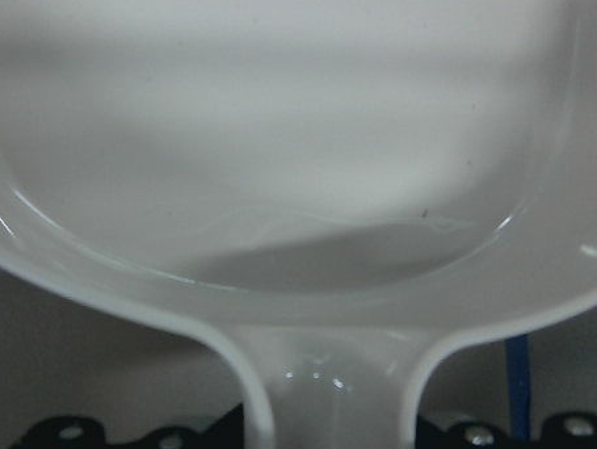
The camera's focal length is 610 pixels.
Work out how far the empty beige dustpan near (274, 105) is from the camera's viewpoint. Measure in centimeters. Just the number.
Answer:
19.9
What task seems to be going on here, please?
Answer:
Holding or handling what looks like a dustpan.
What's the depth to pixel (302, 131)? Measure in centimeters. Just the number.
Answer:
20.0
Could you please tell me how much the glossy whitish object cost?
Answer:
I'm sorry, its price can't be told from the photo.
Need the farther of pixel (514, 323) and pixel (469, 176) from the camera.
Answer:
pixel (469, 176)
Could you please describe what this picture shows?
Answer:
A close-up, dim view shows a glossy whitish scoop-shaped object, resembling a dustpan, with its handle end between black gripper parts and a narrow blue strip behind it.
Distance of pixel (200, 116) from the lens? Measure in centimeters. Just the number.
Answer:
19.4
